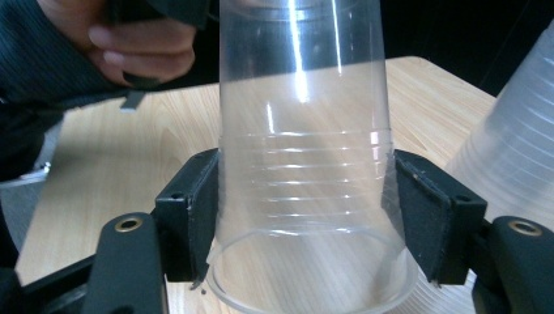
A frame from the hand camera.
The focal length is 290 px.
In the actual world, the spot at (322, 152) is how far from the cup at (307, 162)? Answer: 0.5 cm.
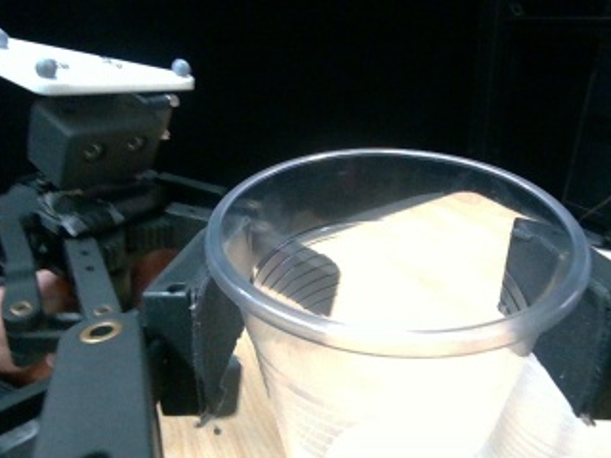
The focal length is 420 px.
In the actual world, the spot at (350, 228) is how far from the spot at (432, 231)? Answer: 2.9 cm.
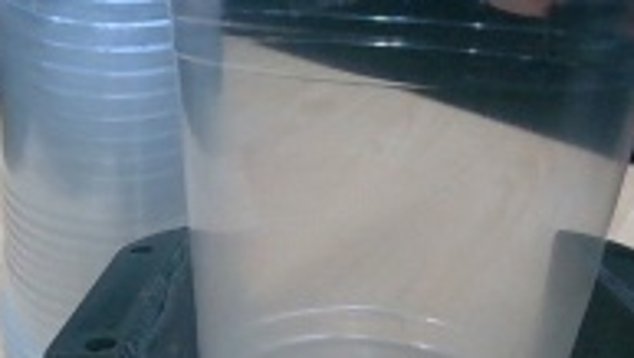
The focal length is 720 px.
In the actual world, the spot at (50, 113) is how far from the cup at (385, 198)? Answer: 11.1 cm.
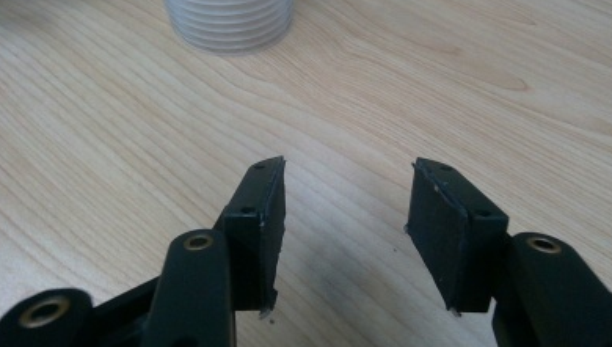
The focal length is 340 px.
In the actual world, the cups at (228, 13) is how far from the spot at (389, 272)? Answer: 13.9 cm.
